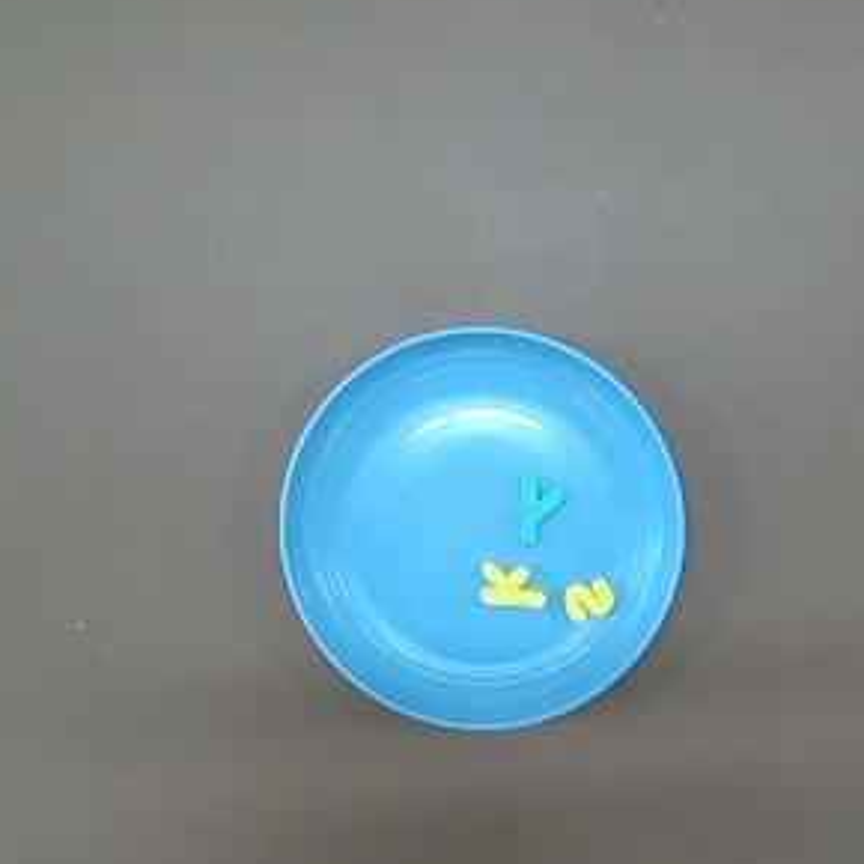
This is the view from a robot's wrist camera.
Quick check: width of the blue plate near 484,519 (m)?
~0.196 meters
